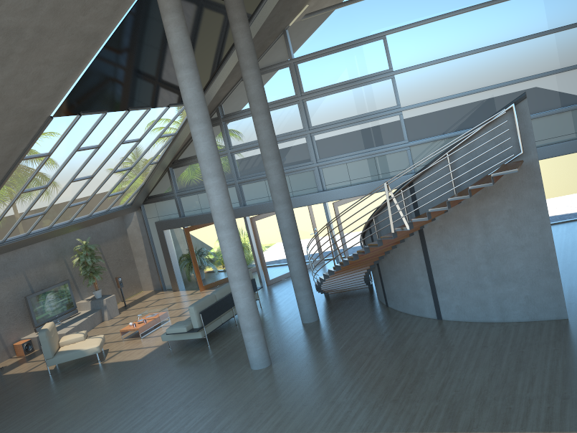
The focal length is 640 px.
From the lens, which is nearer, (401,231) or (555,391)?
(555,391)

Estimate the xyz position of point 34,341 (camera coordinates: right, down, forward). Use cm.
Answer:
(-666, 328, 1657)

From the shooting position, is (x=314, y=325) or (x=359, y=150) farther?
(x=359, y=150)

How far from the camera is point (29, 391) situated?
13116 mm

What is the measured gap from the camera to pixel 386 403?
866 cm

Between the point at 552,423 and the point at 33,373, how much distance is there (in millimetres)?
11470

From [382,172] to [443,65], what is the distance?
295 cm

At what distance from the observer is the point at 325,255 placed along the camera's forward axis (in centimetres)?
1990

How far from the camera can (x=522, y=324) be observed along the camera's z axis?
10360mm

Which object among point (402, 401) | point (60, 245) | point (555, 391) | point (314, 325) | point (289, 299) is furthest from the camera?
point (60, 245)

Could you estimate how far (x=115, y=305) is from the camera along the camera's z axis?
18.4 metres

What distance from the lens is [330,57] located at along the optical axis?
632 inches

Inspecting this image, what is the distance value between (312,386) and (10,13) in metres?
6.98

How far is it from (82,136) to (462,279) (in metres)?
8.26

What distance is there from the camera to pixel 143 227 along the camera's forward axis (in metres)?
20.6

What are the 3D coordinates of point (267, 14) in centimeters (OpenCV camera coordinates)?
(-47, -459, 1453)

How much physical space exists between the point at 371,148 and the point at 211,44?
188 inches

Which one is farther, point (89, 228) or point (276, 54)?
point (89, 228)

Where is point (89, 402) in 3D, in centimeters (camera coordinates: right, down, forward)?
(-364, 340, 1153)

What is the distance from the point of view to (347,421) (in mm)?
8380

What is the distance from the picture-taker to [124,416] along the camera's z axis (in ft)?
34.2

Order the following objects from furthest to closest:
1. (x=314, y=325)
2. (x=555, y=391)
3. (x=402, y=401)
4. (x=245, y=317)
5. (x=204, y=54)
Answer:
(x=204, y=54) → (x=314, y=325) → (x=245, y=317) → (x=402, y=401) → (x=555, y=391)

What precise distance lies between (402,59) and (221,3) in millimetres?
4943
